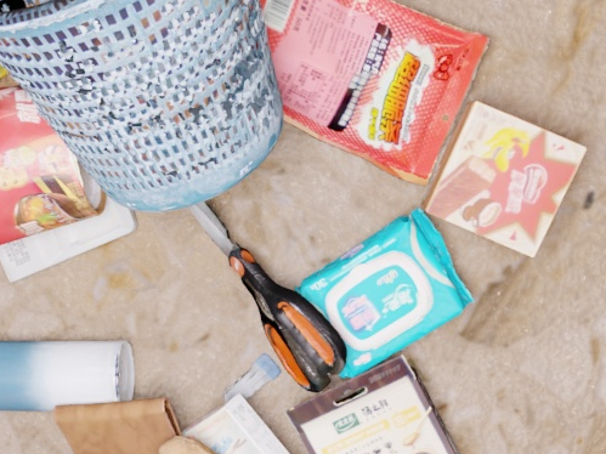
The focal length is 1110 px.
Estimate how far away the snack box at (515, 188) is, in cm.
88.6
